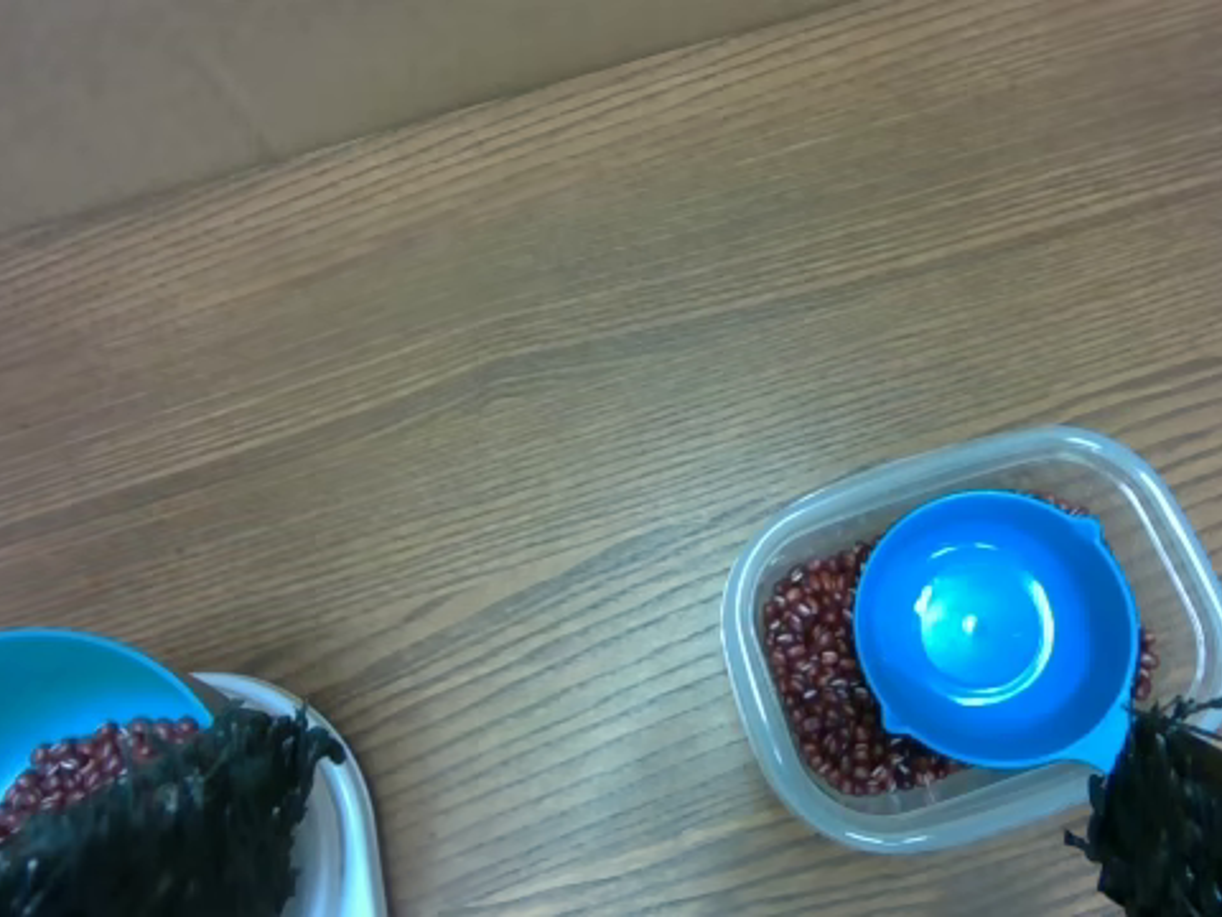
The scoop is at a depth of 29.0 centimeters.
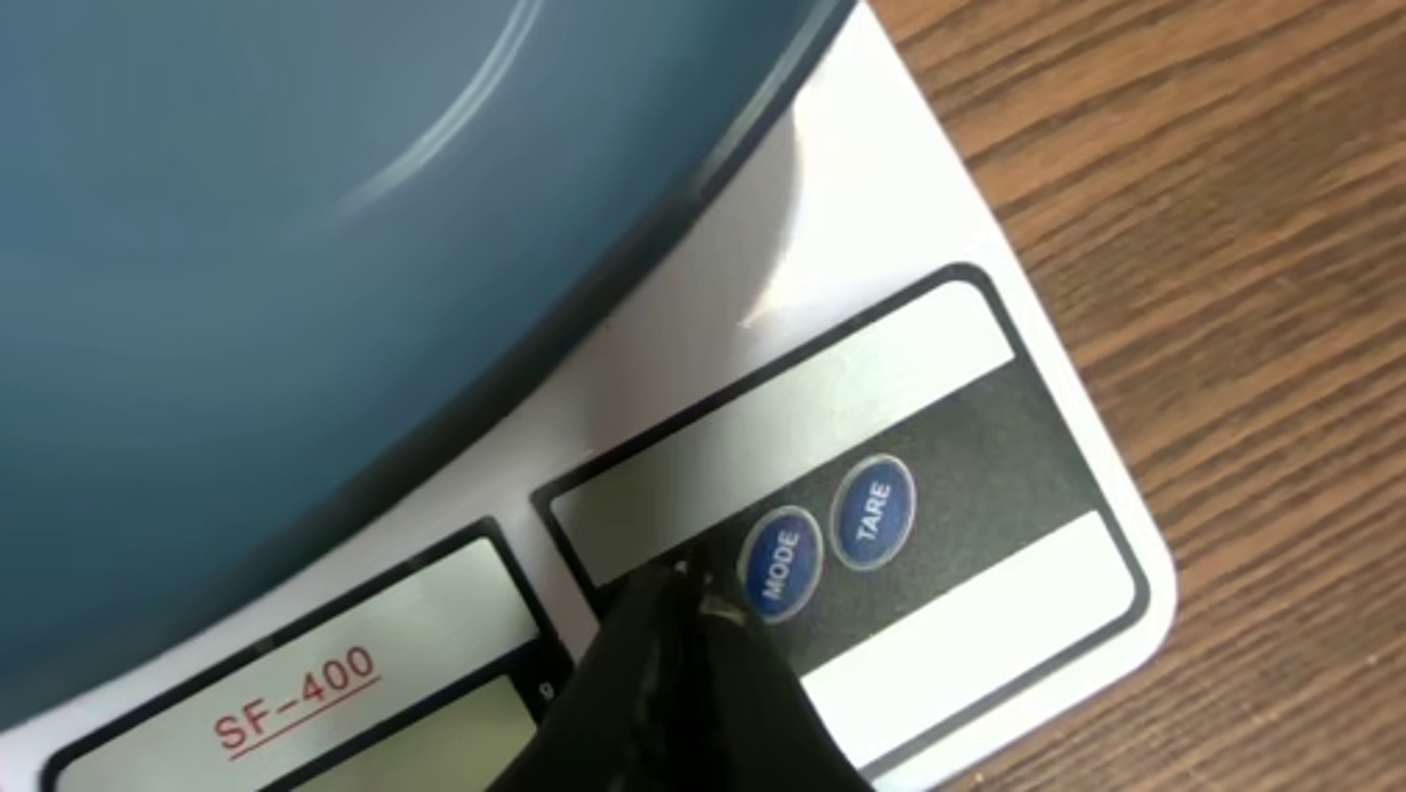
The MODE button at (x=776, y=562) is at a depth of 12.2 centimeters.
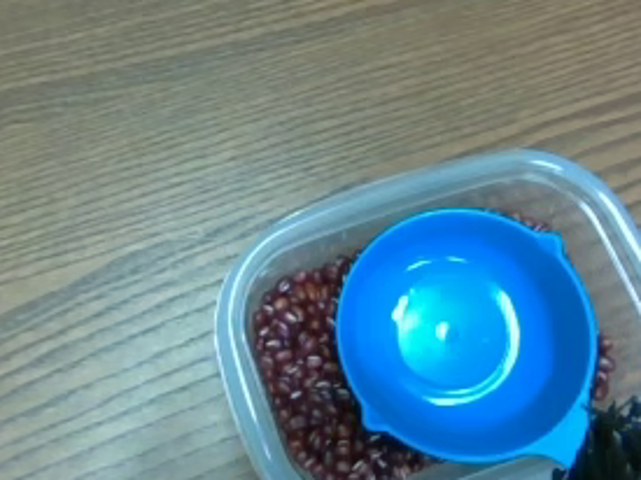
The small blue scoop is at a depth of 29.0 centimeters.
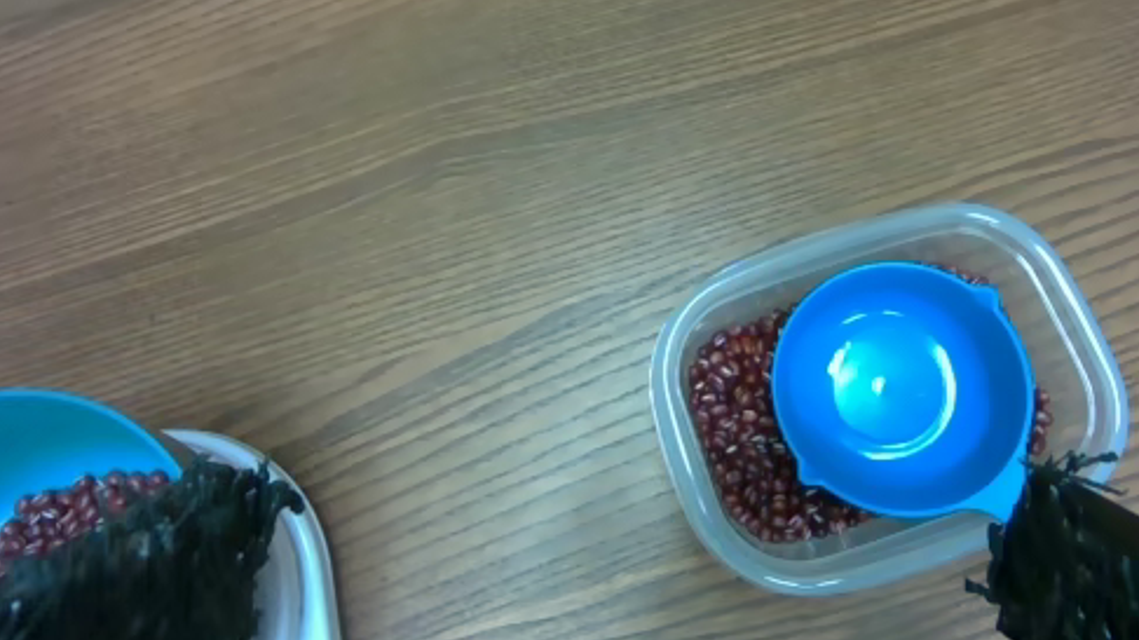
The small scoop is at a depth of 29.1 centimeters.
